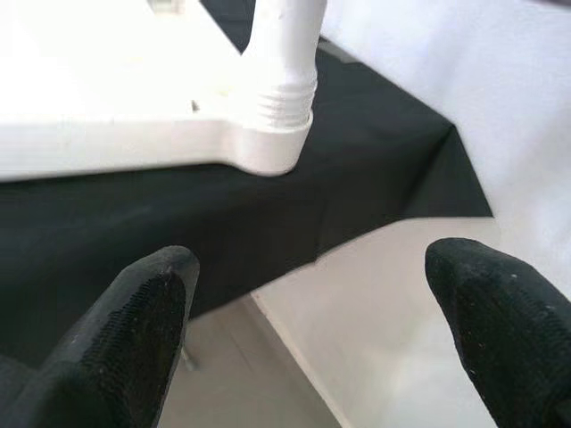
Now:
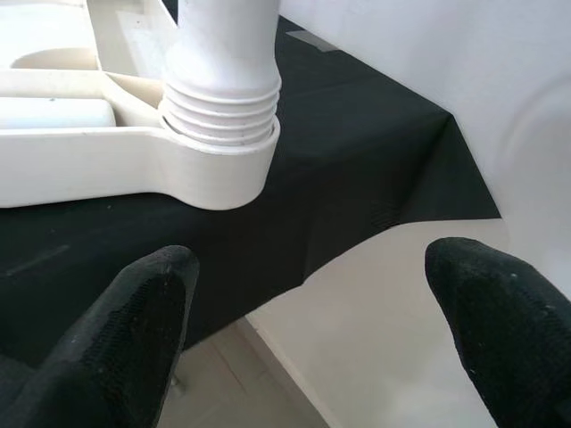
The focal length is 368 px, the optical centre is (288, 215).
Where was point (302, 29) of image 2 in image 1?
[329, 41]
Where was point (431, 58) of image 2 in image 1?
[440, 75]
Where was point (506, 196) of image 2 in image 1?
[495, 197]
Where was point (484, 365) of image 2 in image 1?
on the gripper
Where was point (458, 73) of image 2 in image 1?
[461, 90]
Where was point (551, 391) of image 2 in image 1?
on the gripper
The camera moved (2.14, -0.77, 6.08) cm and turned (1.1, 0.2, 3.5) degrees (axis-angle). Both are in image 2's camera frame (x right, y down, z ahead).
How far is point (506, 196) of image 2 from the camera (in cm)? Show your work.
In image 1: (495, 197)
Lens distortion: small
With the camera's turn undone = (495, 197) rotated by (-1.1, -0.2, -3.5) degrees = (492, 192)
Shift in x = 492 - 506 = -14 px
Pixels from centre = 492 - 288 = 204 px
Depth = (focal length · move right - pixels from centre · move ahead) / shift = (368 · 2.14 - 204 · 6.08) / (-14) = (787.52 - 1240.32) / (-14) = -452.8 / (-14) = 32.3 cm
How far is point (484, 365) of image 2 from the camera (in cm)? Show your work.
In image 1: it moves with the camera, so can't triangulate
Estimated depth ≈ 7.5 cm
